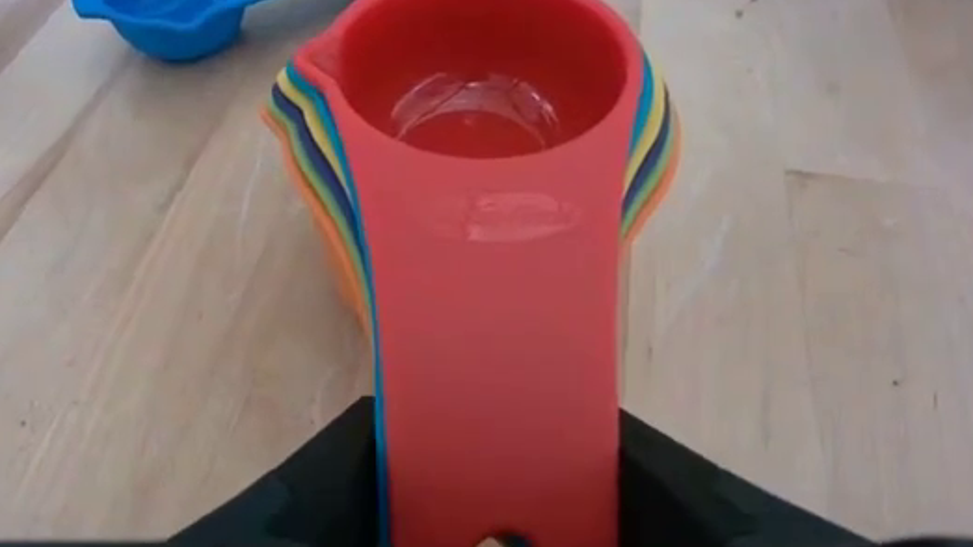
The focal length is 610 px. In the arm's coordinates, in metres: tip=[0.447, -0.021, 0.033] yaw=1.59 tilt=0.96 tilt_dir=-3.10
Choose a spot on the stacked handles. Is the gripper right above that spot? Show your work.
Stacked handles: pixel (499, 518)
Where the gripper would land: (466, 420)
Error right in the picture ~ 0.002 m
Error up in the picture ~ -0.023 m
Picture right, in the arm's axes = (cos(yaw), sin(yaw)) = (cos(1.59), sin(1.59)) = (-0.019, 1.000)
Picture up, in the arm's axes = (-sin(yaw), cos(yaw)) = (-1.000, -0.019)
Move = error right * picture right + error up * picture up = 0.002 * (-0.019, 1.000) + (-0.023) * (-1.000, -0.019) = (0.023, 0.002) m
Goal = tip + move = (0.447, -0.021) + (0.023, 0.002) = (0.470, -0.019) m
Distance to move = sqrt(0.023**2 + 0.002**2) = 0.023 m
Lined up (within 0.02 m)? 0.023 >= 0.02, so no
